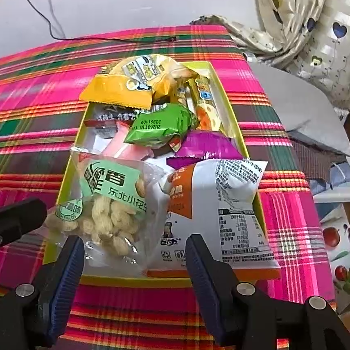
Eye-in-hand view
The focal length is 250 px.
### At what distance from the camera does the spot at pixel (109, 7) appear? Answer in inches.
26.0 inches

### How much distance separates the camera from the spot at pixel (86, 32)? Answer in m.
0.720 metres

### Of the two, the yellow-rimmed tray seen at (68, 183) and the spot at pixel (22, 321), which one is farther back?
the yellow-rimmed tray seen at (68, 183)

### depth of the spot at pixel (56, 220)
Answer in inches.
6.0 inches

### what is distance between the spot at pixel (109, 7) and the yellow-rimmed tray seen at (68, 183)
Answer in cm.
71.9 centimetres

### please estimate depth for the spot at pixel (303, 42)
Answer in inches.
24.4 inches

